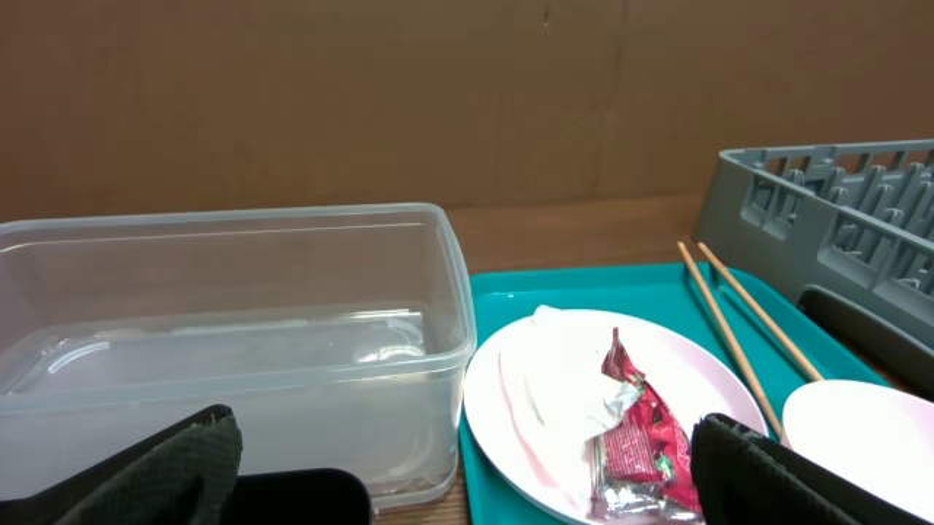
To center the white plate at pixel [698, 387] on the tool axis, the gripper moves 16.1 centimetres to the right and 15.0 centimetres down.
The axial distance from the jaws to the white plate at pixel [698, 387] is 18.8 centimetres.
